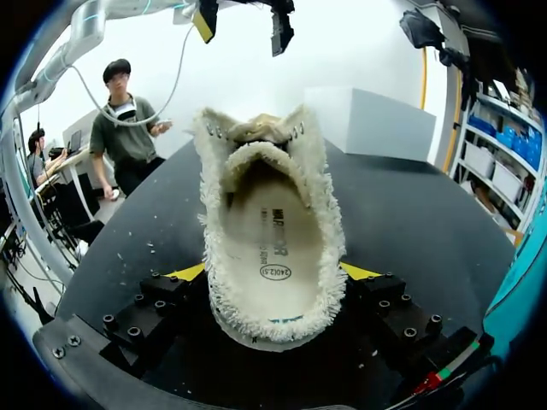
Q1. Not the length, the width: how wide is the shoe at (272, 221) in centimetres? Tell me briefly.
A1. From the image, the width of the shoe at (272, 221) is estimated at 6.7 cm.

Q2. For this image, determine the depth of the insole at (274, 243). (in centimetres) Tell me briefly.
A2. The insole at (274, 243) appears at a camera distance of 11.5 cm.

